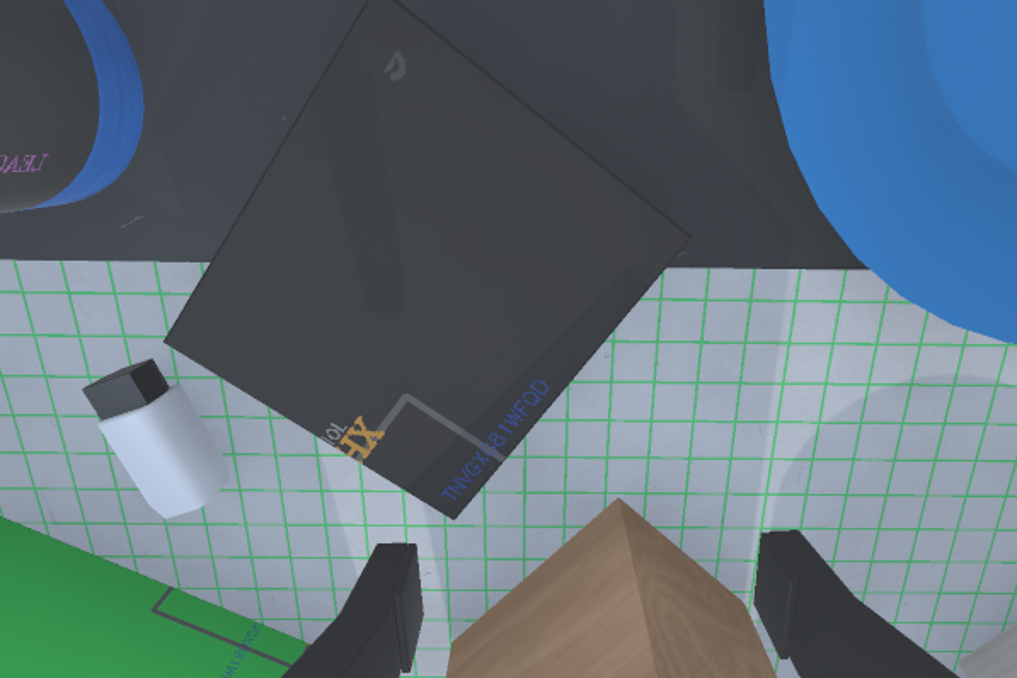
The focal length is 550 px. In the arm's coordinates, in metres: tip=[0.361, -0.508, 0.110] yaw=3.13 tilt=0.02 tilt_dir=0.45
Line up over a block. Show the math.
Block: at (614, 636)
Spot straight below the gripper: (575, 444)
Offset right in the picture ≈ 0.006 m
Offset up in the picture ≈ -0.026 m
Picture right, in the arm's axes = (cos(yaw), sin(yaw)) = (cos(3.13), sin(3.13)) = (-1.000, 0.012)
Picture up, in the arm's axes = (-sin(yaw), cos(yaw)) = (-0.012, -1.000)
Move = offset right · picture right + offset up · picture up = 0.006 · (-1.000, 0.012) + (-0.026) · (-0.012, -1.000) = (-0.006, 0.026) m
Target = tip + move = (0.361, -0.508) + (-0.006, 0.026) = (0.355, -0.482) m
Length of the move = √((-0.006)² + 0.026²) = 0.027 m
Already lined up (within 0.02 m)? 0.027 ≥ 0.02, so no
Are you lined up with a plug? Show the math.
Plug: at (159, 438)
Spot straight below the gripper: (575, 444)
Offset right in the picture ≈ -0.116 m
Offset up in the picture ≈ 0.016 m
Picture right, in the arm's axes = (cos(yaw), sin(yaw)) = (cos(3.13), sin(3.13)) = (-1.000, 0.012)
Picture up, in the arm's axes = (-sin(yaw), cos(yaw)) = (-0.012, -1.000)
Move = offset right · picture right + offset up · picture up = -0.116 · (-1.000, 0.012) + 0.016 · (-0.012, -1.000) = (0.116, -0.017) m
Target = tip + move = (0.361, -0.508) + (0.116, -0.017) = (0.477, -0.525) m
Length of the move = √(0.116² + (-0.017)²) = 0.117 m
Lined up (within 0.02 m)? 0.117 ≥ 0.02, so no
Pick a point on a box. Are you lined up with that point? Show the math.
Box: at (421, 264)
Spot straight below the gripper: (575, 444)
Offset right in the picture ≈ -0.038 m
Offset up in the picture ≈ 0.065 m
Picture right, in the arm's axes = (cos(yaw), sin(yaw)) = (cos(3.13), sin(3.13)) = (-1.000, 0.012)
Picture up, in the arm's axes = (-sin(yaw), cos(yaw)) = (-0.012, -1.000)
Move = offset right · picture right + offset up · picture up = -0.038 · (-1.000, 0.012) + 0.065 · (-0.012, -1.000) = (0.037, -0.065) m
Target = tip + move = (0.361, -0.508) + (0.037, -0.065) = (0.398, -0.573) m
Length of the move = √(0.037² + (-0.065)²) = 0.075 m
Lined up (within 0.02 m)? 0.075 ≥ 0.02, so no
